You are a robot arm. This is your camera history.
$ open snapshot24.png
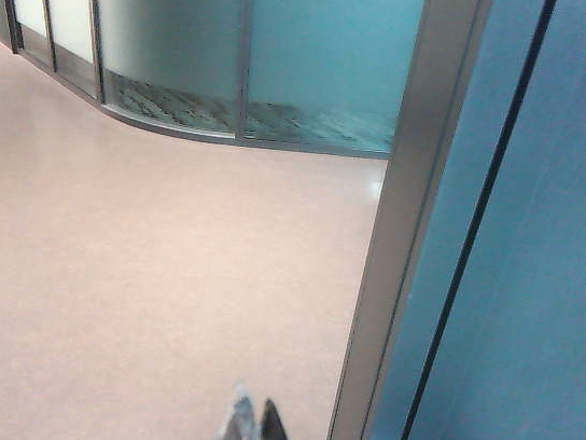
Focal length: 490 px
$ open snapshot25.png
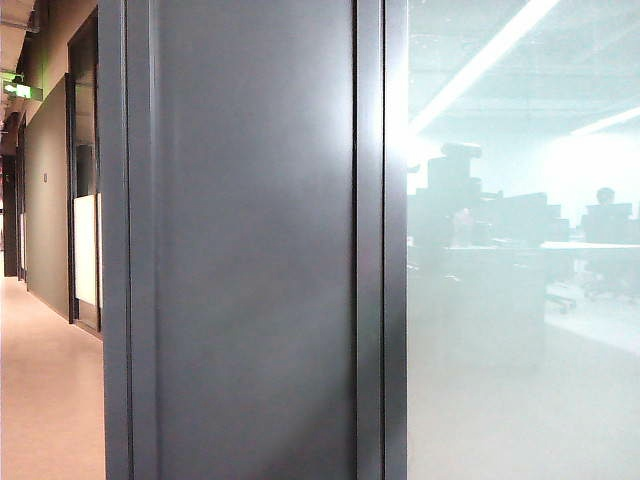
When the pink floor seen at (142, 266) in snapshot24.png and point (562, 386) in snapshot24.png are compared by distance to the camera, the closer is point (562, 386) in snapshot24.png.
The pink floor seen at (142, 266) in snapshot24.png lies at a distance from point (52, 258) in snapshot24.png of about 0.27 m.
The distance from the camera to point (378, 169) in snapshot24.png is 2.51 m.
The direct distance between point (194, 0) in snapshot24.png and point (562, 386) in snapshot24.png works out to 2.36 m.
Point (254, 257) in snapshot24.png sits 1.70 m from the camera.
